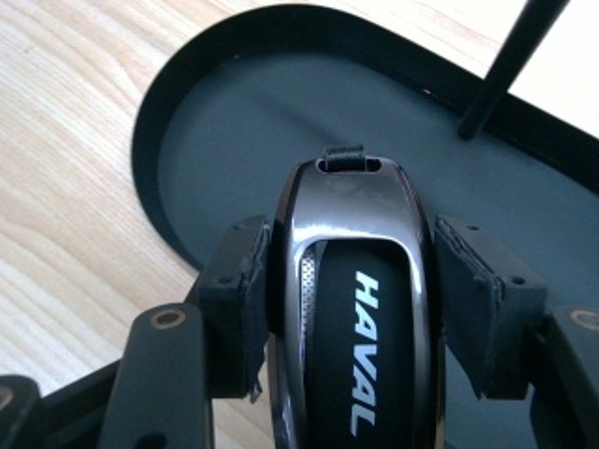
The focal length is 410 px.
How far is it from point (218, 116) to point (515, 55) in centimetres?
15.6

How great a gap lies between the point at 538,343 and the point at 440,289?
2.6 cm

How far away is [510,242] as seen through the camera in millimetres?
201

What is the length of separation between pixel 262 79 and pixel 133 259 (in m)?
0.126

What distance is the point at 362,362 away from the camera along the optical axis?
0.267 ft

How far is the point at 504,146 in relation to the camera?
0.214 meters

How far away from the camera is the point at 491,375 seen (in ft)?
0.233

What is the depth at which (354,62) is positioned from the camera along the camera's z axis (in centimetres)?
23.7

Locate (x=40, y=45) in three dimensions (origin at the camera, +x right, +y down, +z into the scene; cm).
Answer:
(-16.5, -11.5, 26.6)

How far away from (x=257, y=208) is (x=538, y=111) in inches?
5.82

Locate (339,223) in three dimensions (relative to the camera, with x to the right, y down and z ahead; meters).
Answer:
(0.009, 0.000, 0.091)

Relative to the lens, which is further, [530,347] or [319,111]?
[319,111]

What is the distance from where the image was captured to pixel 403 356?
81 mm

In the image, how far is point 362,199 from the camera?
0.312 feet

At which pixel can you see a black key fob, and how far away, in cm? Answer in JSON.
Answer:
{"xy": [352, 309], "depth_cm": 8.4}

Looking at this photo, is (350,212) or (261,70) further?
(261,70)

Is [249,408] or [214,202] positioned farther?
[214,202]

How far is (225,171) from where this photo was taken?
9.02 inches
